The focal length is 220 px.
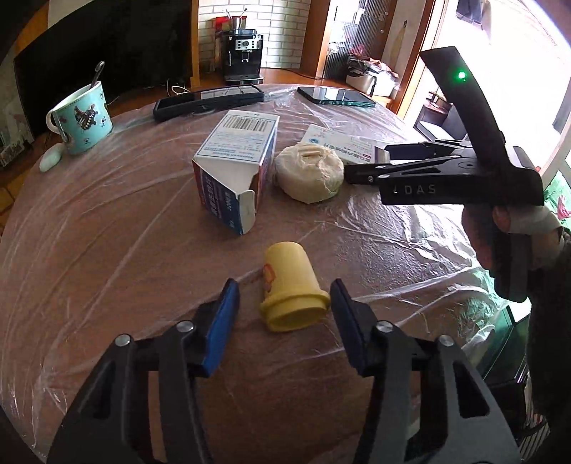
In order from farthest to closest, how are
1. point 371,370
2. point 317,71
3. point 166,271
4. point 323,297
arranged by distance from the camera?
point 317,71 > point 166,271 > point 323,297 > point 371,370

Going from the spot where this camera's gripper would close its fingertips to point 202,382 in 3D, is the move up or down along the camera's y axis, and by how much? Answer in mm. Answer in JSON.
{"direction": "down", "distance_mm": 46}

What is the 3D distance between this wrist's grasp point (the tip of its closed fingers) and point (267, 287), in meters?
0.026

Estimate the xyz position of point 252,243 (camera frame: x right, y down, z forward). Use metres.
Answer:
(-0.021, 0.007, 0.146)

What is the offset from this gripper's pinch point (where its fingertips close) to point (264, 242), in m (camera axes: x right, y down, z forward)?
(-0.012, -0.028, 0.017)

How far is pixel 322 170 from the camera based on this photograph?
159 mm

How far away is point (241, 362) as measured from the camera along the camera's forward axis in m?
0.102

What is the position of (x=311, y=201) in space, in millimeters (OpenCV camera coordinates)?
(22, -24, 170)

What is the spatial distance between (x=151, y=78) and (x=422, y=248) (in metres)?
1.481

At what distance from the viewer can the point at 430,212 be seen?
0.189 meters

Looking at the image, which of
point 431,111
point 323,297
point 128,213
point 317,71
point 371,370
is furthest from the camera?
point 431,111

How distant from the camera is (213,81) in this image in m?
1.068

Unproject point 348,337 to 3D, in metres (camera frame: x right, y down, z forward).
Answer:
(0.028, 0.045, 0.085)

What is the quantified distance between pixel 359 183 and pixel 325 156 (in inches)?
1.78

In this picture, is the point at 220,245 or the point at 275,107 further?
the point at 275,107

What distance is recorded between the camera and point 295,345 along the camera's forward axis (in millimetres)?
111

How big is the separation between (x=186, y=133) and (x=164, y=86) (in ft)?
4.015

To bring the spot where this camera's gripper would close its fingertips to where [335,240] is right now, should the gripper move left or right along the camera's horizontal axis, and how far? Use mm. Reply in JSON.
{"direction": "right", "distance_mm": 38}

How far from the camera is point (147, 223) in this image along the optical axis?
0.473 ft

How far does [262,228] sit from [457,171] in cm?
13.7

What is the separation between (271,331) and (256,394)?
0.124ft

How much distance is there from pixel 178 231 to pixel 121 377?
0.113 m

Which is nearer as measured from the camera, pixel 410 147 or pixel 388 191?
pixel 388 191

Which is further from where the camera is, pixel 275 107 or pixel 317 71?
pixel 317 71

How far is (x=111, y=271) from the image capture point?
0.118m

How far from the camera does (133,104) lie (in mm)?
865

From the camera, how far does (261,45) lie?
907 millimetres
